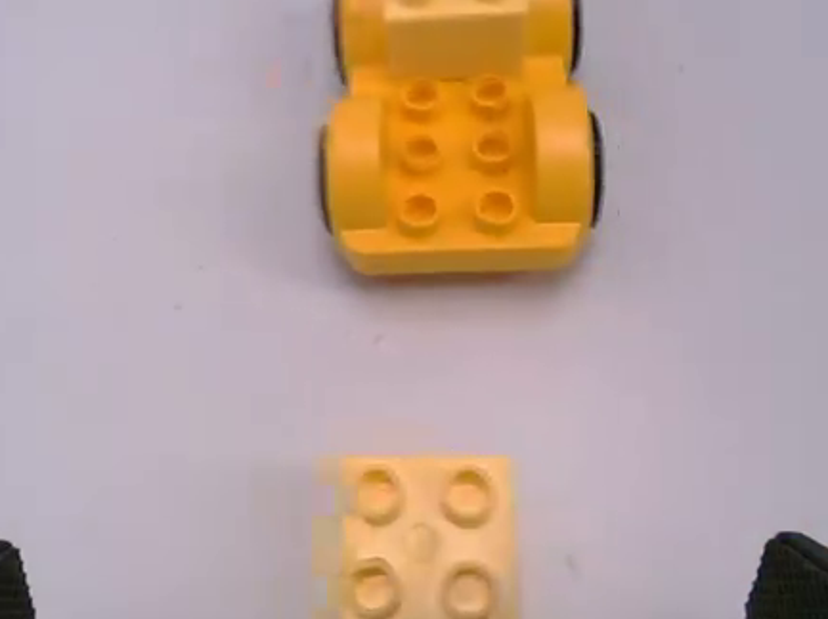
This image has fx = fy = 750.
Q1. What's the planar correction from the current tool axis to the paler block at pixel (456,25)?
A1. It's 0.014 meters right and 0.057 meters up in the gripper's frame.

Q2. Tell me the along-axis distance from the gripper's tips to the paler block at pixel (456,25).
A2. 0.104 meters in the pointing direction.

